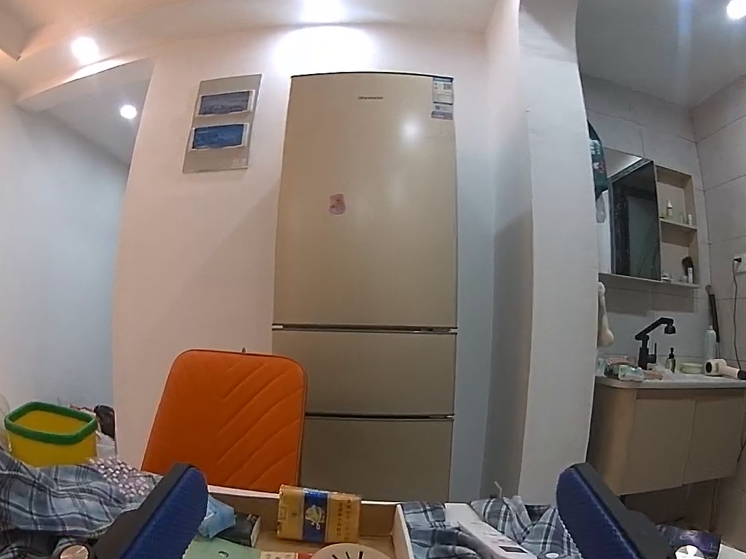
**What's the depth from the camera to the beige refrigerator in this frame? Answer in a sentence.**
The beige refrigerator lies at roughly 1152 mm from the camera.

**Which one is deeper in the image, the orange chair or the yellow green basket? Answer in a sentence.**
Of the yellow green basket and the orange chair, the one sitting further away is the orange chair.

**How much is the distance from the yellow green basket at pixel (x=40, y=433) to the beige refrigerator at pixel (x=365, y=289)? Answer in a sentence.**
The Euclidean distance from the yellow green basket at pixel (x=40, y=433) to the beige refrigerator at pixel (x=365, y=289) measures 892 mm.

